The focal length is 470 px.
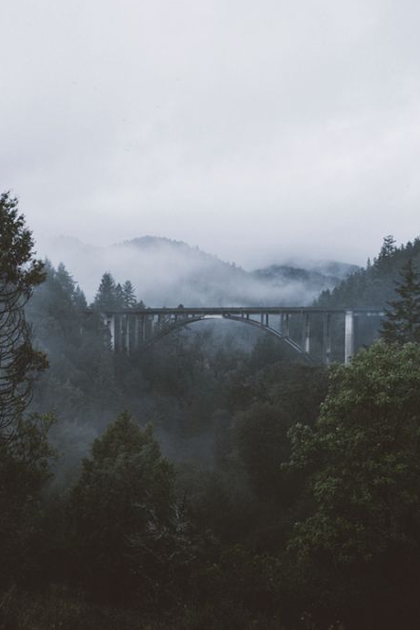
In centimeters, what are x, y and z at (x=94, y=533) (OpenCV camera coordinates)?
(-335, 634, 1360)

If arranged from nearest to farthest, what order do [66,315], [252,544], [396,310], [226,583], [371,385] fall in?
1. [226,583]
2. [371,385]
3. [252,544]
4. [396,310]
5. [66,315]

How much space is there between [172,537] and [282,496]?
18.8 meters

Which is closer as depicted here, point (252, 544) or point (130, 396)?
point (252, 544)

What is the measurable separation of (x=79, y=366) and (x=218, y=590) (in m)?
45.8

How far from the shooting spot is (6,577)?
10420mm

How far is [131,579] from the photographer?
38.7 ft

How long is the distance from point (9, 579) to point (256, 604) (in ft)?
18.0

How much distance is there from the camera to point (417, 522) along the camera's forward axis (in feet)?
42.3

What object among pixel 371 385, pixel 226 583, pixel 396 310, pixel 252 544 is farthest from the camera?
pixel 396 310

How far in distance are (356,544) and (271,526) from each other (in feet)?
43.7

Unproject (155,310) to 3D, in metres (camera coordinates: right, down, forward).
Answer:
(-6.23, -0.52, 52.99)

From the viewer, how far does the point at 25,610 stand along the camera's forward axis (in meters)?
7.15

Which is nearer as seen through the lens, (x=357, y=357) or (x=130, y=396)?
(x=357, y=357)

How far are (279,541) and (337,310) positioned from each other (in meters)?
23.5

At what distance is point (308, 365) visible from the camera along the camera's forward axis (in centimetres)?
4131

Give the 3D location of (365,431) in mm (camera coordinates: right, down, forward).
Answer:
(4532, 3382, 13558)

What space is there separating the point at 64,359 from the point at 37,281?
4196 cm

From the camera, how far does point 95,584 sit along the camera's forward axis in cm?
1174

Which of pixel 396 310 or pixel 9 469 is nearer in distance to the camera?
pixel 9 469

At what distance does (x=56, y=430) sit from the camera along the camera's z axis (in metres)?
33.2

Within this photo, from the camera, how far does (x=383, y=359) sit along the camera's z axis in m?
14.3

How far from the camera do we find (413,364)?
14.3 meters
